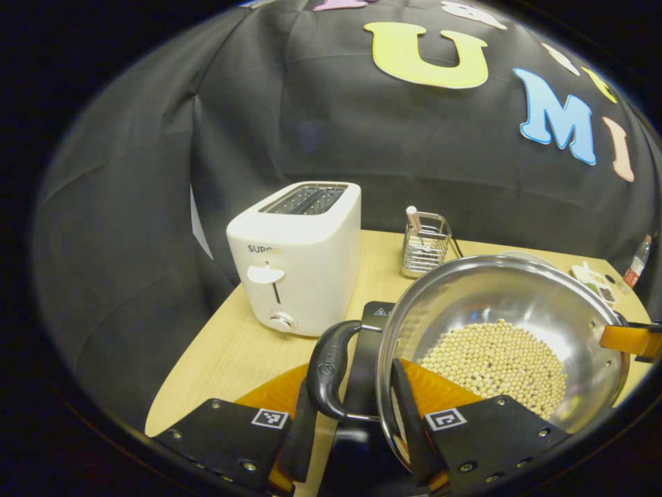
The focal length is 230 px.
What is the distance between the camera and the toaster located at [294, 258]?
The camera is 203 mm from the toaster located at [294, 258].
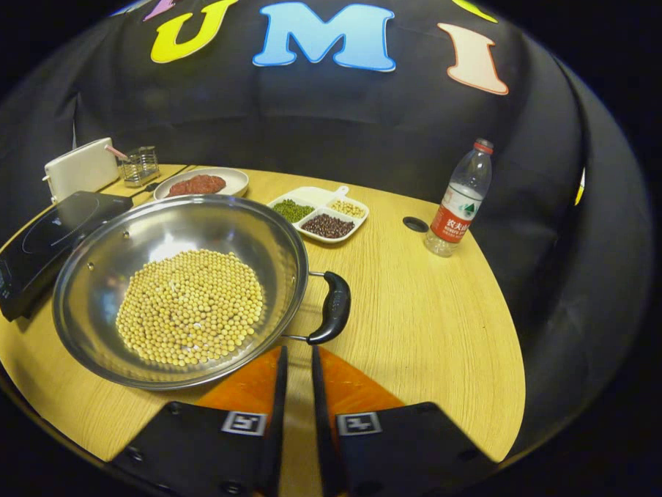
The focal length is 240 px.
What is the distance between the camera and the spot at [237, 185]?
The camera is 483 mm from the spot at [237, 185].
